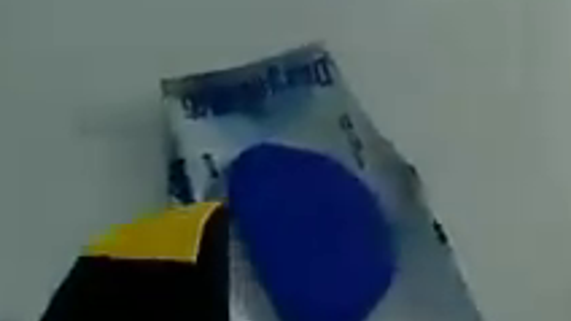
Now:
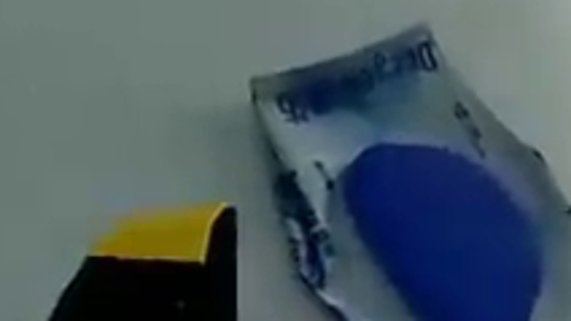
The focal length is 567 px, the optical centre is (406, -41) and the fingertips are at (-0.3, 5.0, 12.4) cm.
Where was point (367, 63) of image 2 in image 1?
[261, 73]
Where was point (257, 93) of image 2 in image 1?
[167, 91]
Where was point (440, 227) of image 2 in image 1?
[302, 222]
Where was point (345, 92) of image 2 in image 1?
[243, 98]
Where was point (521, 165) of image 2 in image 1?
[395, 177]
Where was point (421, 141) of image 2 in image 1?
[302, 146]
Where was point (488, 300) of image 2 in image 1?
[335, 292]
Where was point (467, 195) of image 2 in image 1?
[338, 197]
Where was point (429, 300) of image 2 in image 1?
[282, 286]
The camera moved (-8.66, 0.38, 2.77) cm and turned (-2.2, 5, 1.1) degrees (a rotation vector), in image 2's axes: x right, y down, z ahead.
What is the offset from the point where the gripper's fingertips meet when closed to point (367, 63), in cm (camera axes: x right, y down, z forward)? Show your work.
Match in image 1: (261, 73)
Lens distortion: small
Corrected for the turn = (261, 73) rotated by (2.2, -5, -1.1) degrees = (210, 56)
Shift in x = 210 − 367 = -157 px
Pixels from centre = 210 − 406 = -196 px
Depth = (focal length × move right − pixels from centre × move ahead) / shift = (567 × (-8.66) − (-196) × 2.77) / (-157) = (-4910.22 − (-542.92)) / (-157) = -4367.3 / (-157) = 27.8 cm
Right of the camera = (x − centre x) × depth / focal length = (367 − 406) × 27.8 / 567 = -1.9 cm
Down from the camera = (y − centre y) × depth / focal length = (63 − (-41)) × 27.8 / 567 = 5.1 cm
From the fingertips = (right, down, depth) − fingertips = (-1.9, 5.1, 27.8) − (-0.3, 5.0, 12.4) = (-1.6, 0.1, 15.4) cm
Between the fingers? no
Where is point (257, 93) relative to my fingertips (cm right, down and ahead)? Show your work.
Match in image 1: (167, 91)
Lens distortion: too large to triangulate
Depth ≈ 25.2 cm
Right of the camera ≈ -6.9 cm
Down from the camera ≈ 6.2 cm
From the fingertips = (right, down, depth) − fingertips = (-6.9, 6.2, 25.2) − (-0.3, 5.0, 12.4) = (-6.6, 1.2, 12.8) cm
Between the fingers? no
